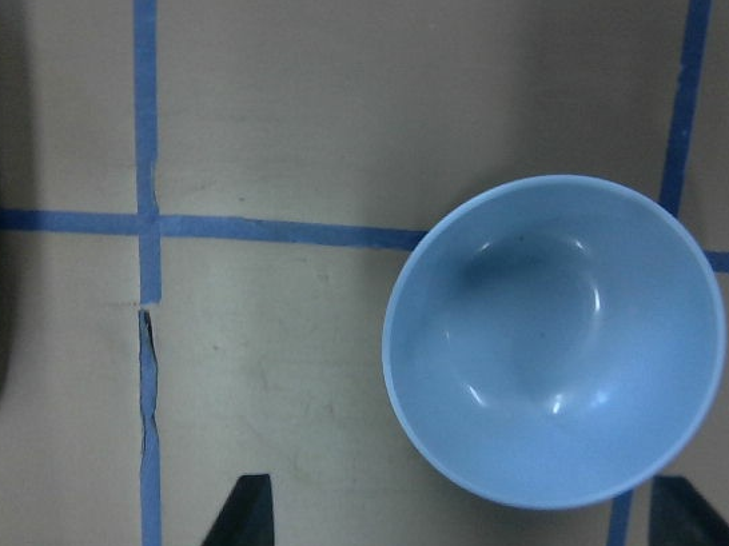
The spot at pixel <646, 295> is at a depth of 26.7 centimetres.
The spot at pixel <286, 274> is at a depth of 30.2 centimetres.
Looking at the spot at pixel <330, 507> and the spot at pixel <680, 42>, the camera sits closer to the spot at pixel <680, 42>.
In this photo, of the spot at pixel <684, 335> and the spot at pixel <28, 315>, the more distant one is the spot at pixel <28, 315>.
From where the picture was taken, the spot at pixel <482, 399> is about 29.5 centimetres away.
